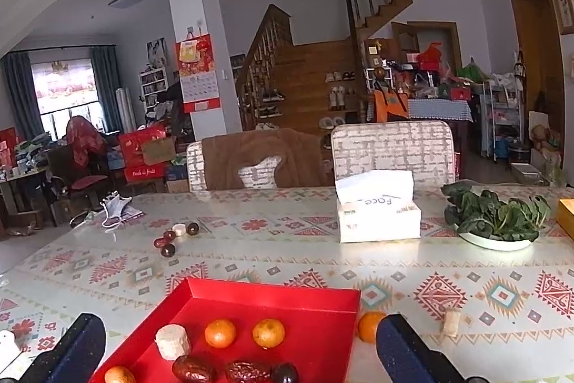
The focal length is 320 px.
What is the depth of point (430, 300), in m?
0.347
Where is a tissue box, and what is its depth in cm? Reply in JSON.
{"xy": [363, 221], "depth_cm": 49.3}
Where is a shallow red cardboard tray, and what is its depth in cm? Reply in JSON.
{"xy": [320, 318], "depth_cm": 36.1}
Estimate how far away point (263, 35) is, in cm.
390.9
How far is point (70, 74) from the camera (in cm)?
549.0
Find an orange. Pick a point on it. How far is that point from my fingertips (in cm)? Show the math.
Where the fingertips would meet: pixel (241, 305), depth ≈ 13.1 cm
Orange: pixel (267, 333), depth ≈ 32.3 cm
Ahead = object depth − fingertip depth = 32.3 − 13.1 = 19.2 cm
Right of the fingertips ≈ 2.7 cm
Down from the fingertips ≈ 8.2 cm
Distance = √(ahead² + right² + down²) = √(19.2² + 2.7² + 8.2²) = 21.1 cm
